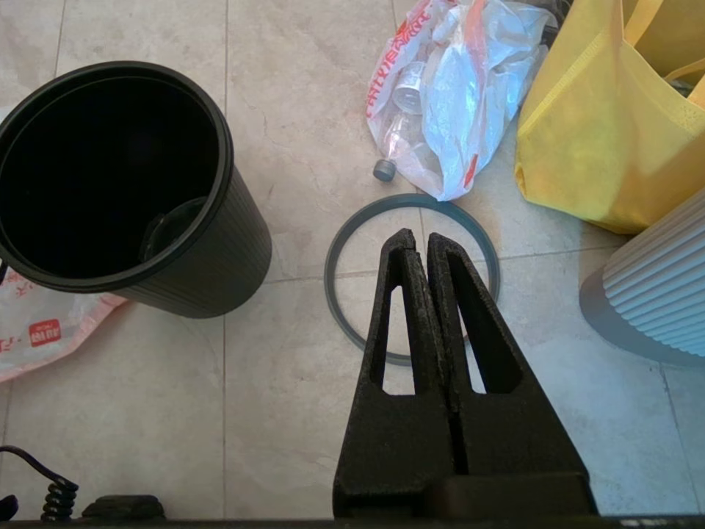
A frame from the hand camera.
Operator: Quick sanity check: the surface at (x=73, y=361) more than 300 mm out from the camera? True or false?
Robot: True.
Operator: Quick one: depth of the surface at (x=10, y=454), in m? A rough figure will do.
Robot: 0.66 m.
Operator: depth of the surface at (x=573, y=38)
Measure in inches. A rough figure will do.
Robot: 21 in.
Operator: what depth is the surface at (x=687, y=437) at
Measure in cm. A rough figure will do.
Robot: 60 cm.
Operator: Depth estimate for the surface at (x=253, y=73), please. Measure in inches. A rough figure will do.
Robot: 32 in.
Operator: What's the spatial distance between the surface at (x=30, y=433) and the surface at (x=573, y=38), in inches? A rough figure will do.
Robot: 35 in.
